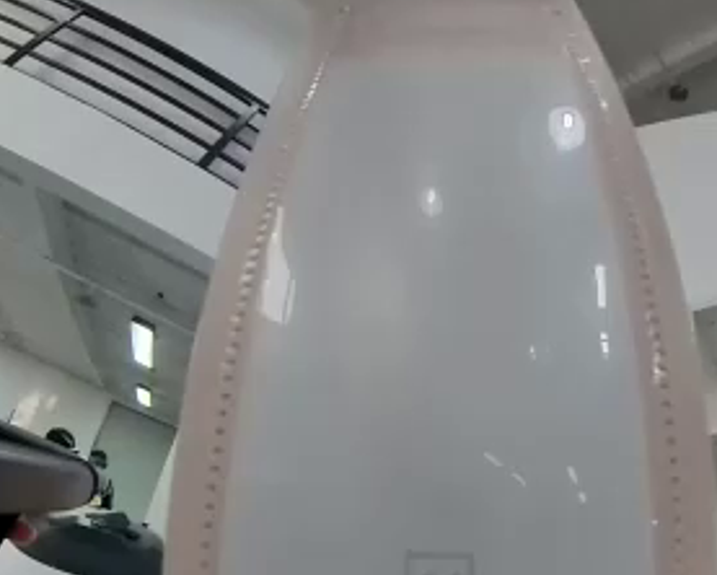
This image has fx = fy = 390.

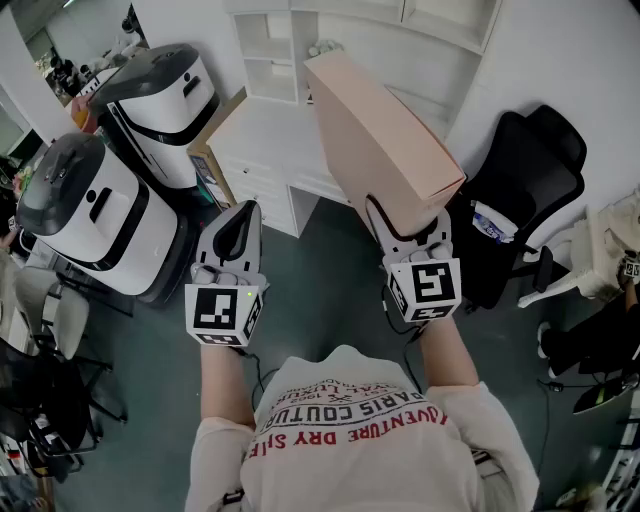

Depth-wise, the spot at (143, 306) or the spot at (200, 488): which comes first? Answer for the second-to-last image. The spot at (200, 488)
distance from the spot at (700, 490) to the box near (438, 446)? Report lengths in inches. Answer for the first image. 1.9 inches
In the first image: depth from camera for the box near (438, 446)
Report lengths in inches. 2.3 inches
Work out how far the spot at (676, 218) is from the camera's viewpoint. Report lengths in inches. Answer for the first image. 43.1 inches
